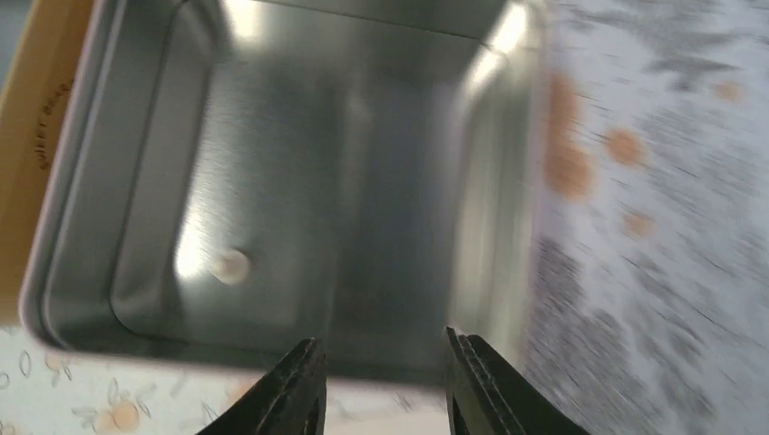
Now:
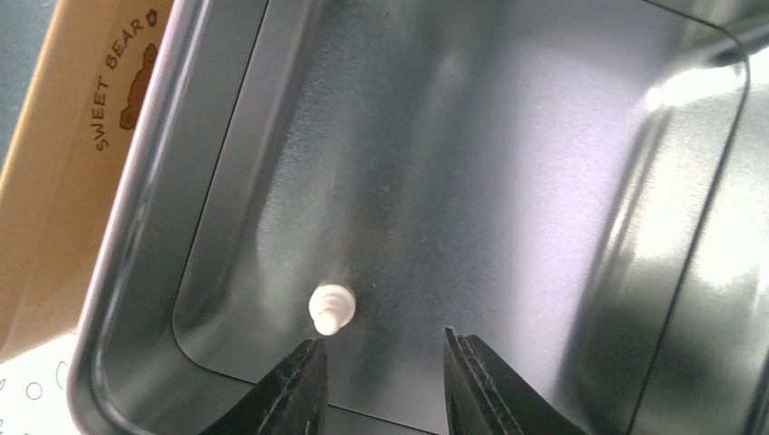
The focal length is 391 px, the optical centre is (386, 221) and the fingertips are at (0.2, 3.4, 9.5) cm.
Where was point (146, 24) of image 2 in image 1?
[70, 88]
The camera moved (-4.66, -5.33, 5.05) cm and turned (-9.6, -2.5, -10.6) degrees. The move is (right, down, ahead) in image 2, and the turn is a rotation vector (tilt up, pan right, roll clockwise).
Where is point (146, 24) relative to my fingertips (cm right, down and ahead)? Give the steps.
Match in image 1: (70, 88)
Lens distortion: small
Corrected for the turn = (70, 88) rotated by (9.6, 2.5, 10.6) degrees = (109, -43)
Disparity in y = -43 - 24 = -67 px
Pixels from centre = -43 - 221 = -264 px
Depth = (focal length * move down - pixels from centre * move ahead) / disparity = (391 * (-5.33) - (-264) * 5.05) / (-67) = (-2084.03 - (-1333.2)) / (-67) = -750.83 / (-67) = 11.2 cm
Right of the camera = (x - centre x) * depth / focal length = (146 - 386) * 11.2 / 391 = -6.9 cm
Down from the camera = (y - centre y) * depth / focal length = (24 - 221) * 11.2 / 391 = -5.6 cm
Offset = (right, down, depth) - fingertips = (-6.9, -5.6, 11.2) - (0.2, 3.4, 9.5) = (-7.1, -9.0, 1.7) cm
Between the fingers? no
